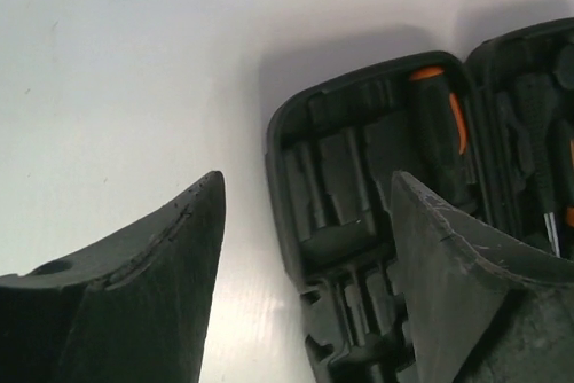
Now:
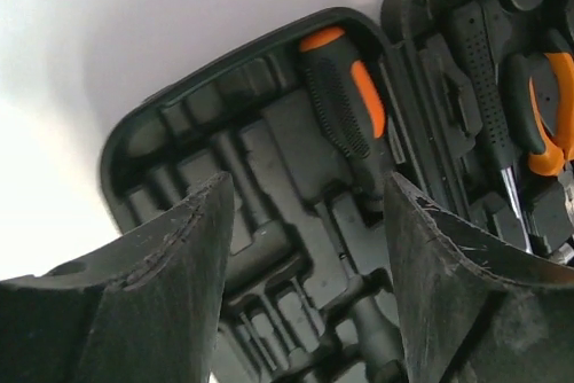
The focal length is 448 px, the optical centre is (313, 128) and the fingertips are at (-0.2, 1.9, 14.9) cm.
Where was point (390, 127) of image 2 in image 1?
[468, 152]
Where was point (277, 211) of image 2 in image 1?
[379, 198]
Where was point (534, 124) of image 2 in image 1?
[573, 179]
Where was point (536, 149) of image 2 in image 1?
out of view
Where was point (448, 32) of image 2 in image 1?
[512, 91]
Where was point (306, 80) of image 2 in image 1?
[409, 104]
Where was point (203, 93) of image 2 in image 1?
[335, 98]
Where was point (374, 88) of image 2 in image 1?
[461, 117]
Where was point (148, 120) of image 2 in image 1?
[297, 109]
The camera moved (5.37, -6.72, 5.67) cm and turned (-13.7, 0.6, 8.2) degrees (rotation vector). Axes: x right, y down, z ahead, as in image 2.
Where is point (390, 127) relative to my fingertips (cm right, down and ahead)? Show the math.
In image 1: (468, 152)
Lens distortion: small
Corrected for the turn = (468, 152) rotated by (13.7, -0.6, -8.2) degrees = (460, 22)
Parallax in y = 22 - 127 = -105 px
Pixels from centre = 22 - 128 = -106 px
Depth = (focal length * move down - pixels from centre * move ahead) / parallax = (448 * (-6.72) - (-106) * 5.67) / (-105) = (-3010.56 - (-601.02)) / (-105) = -2409.54 / (-105) = 22.9 cm
Right of the camera = (x - centre x) * depth / focal length = (390 - 313) * 22.9 / 448 = 3.9 cm
Down from the camera = (y - centre y) * depth / focal length = (127 - 128) * 22.9 / 448 = -0.1 cm
From the fingertips = (right, down, depth) - fingertips = (3.9, -0.1, 22.9) - (-0.2, 1.9, 14.9) = (4.1, -2.0, 8.0) cm
Between the fingers? no
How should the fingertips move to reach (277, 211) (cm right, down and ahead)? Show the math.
In image 1: (379, 198)
Lens distortion: small
Corrected for the turn = (379, 198) rotated by (13.7, -0.6, -8.2) degrees = (375, 81)
Parallax in y = 81 - 211 = -130 px
Pixels from centre = 81 - 128 = -47 px
Depth = (focal length * move down - pixels from centre * move ahead) / parallax = (448 * (-6.72) - (-47) * 5.67) / (-130) = (-3010.56 - (-266.49)) / (-130) = -2744.07 / (-130) = 21.1 cm
Right of the camera = (x - centre x) * depth / focal length = (277 - 313) * 21.1 / 448 = -1.7 cm
Down from the camera = (y - centre y) * depth / focal length = (211 - 128) * 21.1 / 448 = 3.9 cm
From the fingertips = (right, down, depth) - fingertips = (-1.7, 3.9, 21.1) - (-0.2, 1.9, 14.9) = (-1.5, 2.0, 6.2) cm
Between the fingers? no
